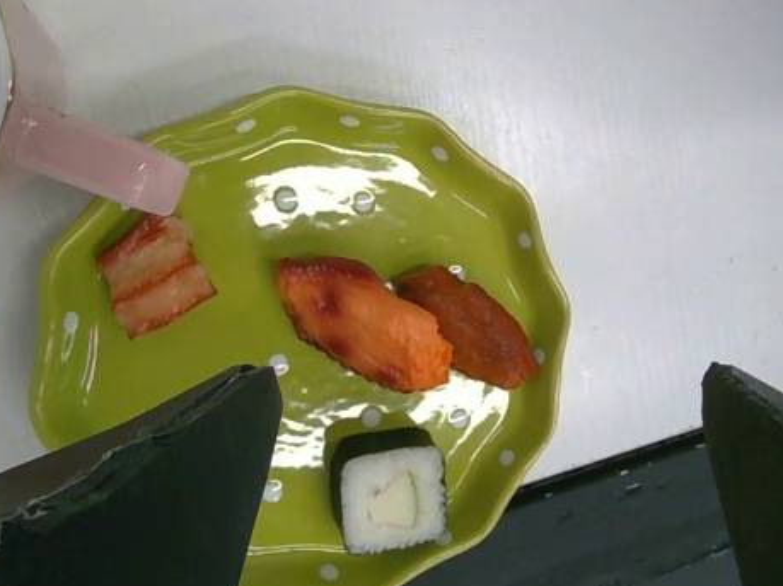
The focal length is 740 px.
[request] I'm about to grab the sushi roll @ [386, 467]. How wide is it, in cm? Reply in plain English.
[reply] The sushi roll @ [386, 467] is approximately 4.2 centimetres in width.
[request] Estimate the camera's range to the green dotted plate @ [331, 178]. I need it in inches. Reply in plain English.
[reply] In camera coordinates, the green dotted plate @ [331, 178] has a depth of 11.0 inches.
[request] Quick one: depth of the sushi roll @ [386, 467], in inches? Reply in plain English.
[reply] Along the camera's viewing axis, the sushi roll @ [386, 467] is 10.9 inches out.
